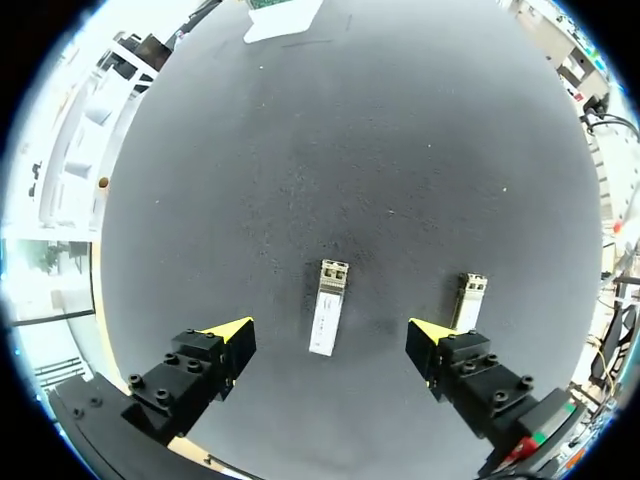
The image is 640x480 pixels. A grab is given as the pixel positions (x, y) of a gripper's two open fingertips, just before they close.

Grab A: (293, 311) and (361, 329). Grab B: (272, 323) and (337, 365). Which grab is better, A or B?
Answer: A

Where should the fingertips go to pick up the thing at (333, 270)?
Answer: [[299, 303], [359, 315]]

